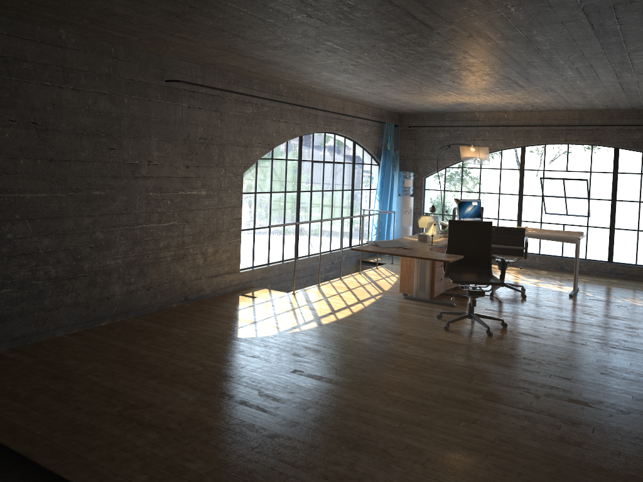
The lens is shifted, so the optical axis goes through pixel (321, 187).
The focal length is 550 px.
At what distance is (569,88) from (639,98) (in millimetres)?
1328

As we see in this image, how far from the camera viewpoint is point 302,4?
11.5 feet

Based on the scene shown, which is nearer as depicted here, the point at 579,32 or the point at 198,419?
the point at 198,419

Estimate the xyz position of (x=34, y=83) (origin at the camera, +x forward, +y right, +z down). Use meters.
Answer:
(4.33, -2.24, -0.81)

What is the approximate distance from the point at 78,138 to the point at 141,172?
0.73m

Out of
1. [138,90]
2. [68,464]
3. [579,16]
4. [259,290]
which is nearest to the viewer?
[68,464]

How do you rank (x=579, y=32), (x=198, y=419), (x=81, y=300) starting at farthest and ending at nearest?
(x=81, y=300) > (x=579, y=32) > (x=198, y=419)

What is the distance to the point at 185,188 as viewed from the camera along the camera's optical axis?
5.74 metres

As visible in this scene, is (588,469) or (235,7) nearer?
(588,469)

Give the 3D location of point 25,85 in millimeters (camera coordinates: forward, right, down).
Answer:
(4265, -2278, -782)

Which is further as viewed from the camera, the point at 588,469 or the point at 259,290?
the point at 259,290

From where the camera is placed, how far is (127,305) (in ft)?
17.0

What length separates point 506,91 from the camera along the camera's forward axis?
22.6ft

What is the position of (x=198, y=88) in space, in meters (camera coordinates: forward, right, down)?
(5.82, -1.30, -1.04)

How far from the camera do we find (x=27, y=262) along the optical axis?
172 inches

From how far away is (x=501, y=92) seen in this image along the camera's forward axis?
22.8 feet

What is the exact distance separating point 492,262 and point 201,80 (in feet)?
19.3

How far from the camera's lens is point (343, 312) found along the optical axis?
573cm

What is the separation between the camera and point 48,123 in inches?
175

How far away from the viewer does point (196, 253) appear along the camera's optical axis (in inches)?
233

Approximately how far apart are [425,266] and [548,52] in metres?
2.75

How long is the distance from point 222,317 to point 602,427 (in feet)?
11.0

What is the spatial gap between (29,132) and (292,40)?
219 cm
